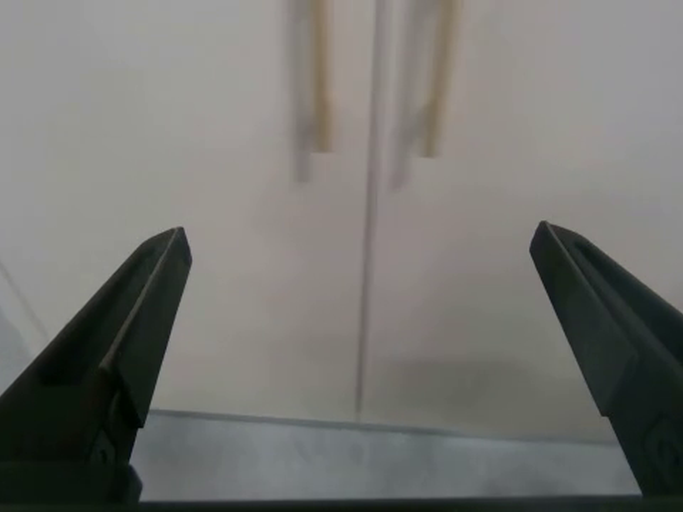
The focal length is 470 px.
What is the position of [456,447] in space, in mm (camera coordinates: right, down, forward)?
(188, 315, 764)

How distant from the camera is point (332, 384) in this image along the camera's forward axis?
604 mm

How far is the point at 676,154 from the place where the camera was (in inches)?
14.14

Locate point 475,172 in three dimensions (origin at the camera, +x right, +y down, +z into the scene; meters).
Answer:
(0.107, -0.067, 0.376)

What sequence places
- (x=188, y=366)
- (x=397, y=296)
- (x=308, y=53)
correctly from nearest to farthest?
(x=308, y=53) < (x=397, y=296) < (x=188, y=366)

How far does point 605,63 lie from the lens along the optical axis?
31.3 cm

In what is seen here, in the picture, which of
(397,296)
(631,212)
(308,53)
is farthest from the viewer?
(397,296)

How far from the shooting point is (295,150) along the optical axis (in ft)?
1.20

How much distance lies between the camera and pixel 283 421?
0.79 metres

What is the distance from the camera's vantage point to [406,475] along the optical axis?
0.73 metres

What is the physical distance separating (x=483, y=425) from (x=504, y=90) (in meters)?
0.50

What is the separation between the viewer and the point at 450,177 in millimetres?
379

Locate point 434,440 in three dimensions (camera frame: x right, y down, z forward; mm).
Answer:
(155, 308, 774)

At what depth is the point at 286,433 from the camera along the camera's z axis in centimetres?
77.4

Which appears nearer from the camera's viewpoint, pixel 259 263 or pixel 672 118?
pixel 672 118

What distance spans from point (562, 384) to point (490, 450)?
24.0 cm

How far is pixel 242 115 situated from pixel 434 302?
0.27 meters

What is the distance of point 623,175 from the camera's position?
373 mm

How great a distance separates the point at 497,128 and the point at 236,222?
0.758 ft

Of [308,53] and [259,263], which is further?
[259,263]

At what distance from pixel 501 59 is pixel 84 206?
0.36 m

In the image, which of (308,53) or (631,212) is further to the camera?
(631,212)

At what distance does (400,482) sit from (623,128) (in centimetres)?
59.5
